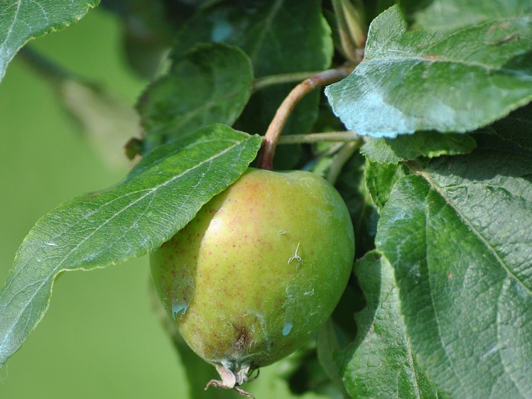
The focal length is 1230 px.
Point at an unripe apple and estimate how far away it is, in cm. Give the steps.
Pixel: (257, 270)
Edge pixels: (194, 350), (328, 182)
Size in pixels = sqrt((328 - 194)^2 + (350 - 182)^2) = 215 px
Physical size ≈ 4.5 cm
Depth = focal length * physical size / size in pixels = 1230 * 4.5 / 215 = 25.7 cm
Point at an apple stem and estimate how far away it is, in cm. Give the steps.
Pixel: (290, 108)
Edge pixels: (257, 165), (343, 65)
Size in pixels = sqrt((343 - 257)^2 + (165 - 65)^2) = 132 px
Physical size ≈ 2.9 cm
Depth = focal length * physical size / size in pixels = 1230 * 2.9 / 132 = 27.0 cm
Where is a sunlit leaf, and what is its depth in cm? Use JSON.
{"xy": [114, 226], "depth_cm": 25.0}
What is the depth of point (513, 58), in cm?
22.9
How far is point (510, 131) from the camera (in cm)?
25.7
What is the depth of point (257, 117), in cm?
31.1
